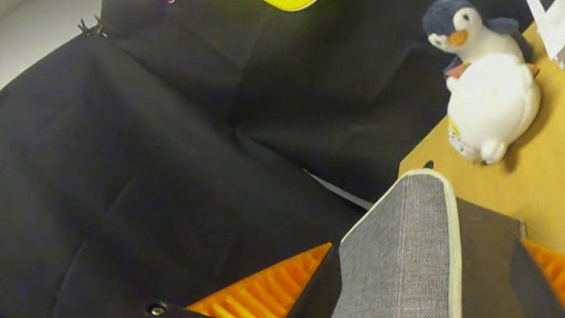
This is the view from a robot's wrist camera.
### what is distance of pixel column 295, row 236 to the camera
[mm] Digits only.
1058

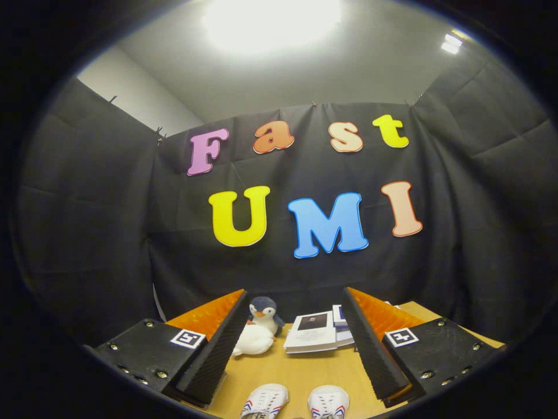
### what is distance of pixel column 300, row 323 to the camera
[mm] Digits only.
585

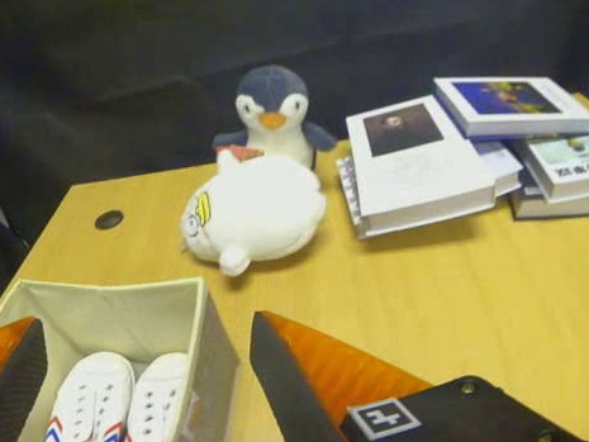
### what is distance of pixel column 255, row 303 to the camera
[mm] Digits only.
506

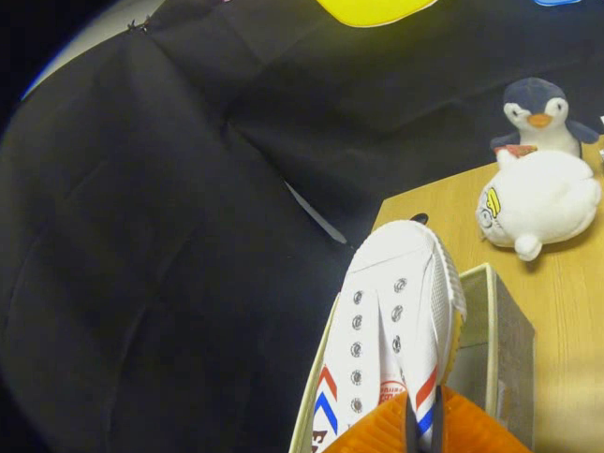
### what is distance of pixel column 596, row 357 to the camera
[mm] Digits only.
184

